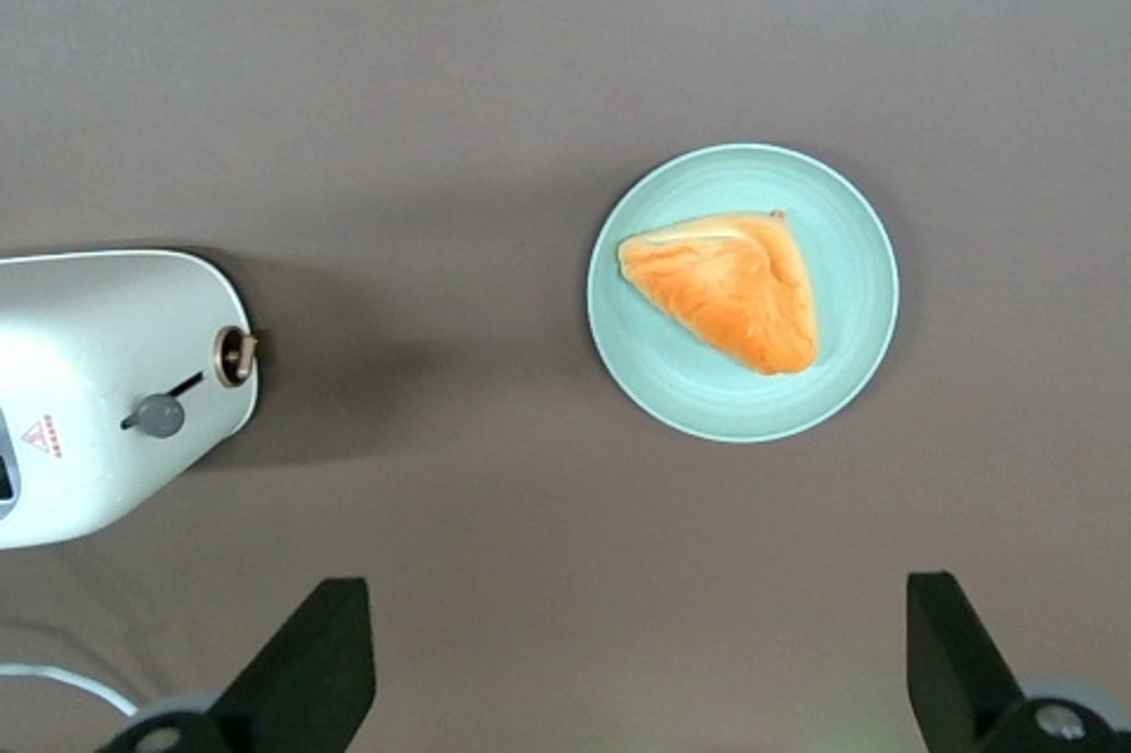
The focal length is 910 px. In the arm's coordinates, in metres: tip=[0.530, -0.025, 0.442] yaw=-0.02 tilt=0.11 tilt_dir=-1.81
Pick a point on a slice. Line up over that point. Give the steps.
Slice: at (728, 277)
Where the gripper would land: (708, 181)
Gap right in the picture ≈ 0.012 m
Gap up in the picture ≈ -0.055 m
Picture right, in the arm's axes = (cos(yaw), sin(yaw)) = (cos(-0.02), sin(-0.02)) = (1.000, -0.020)
Picture up, in the arm's axes = (-sin(yaw), cos(yaw)) = (0.020, 1.000)
Move = gap right × picture right + gap up × picture up = 0.012 × (1.000, -0.020) + (-0.055) × (0.020, 1.000) = (0.011, -0.055) m
Goal = tip + move = (0.530, -0.025) + (0.011, -0.055) = (0.541, -0.080) m
Length of the move = √(0.011² + (-0.055)²) = 0.056 m
Lined up before moving (within 0.02 m)? 0.056 ≥ 0.02, so no
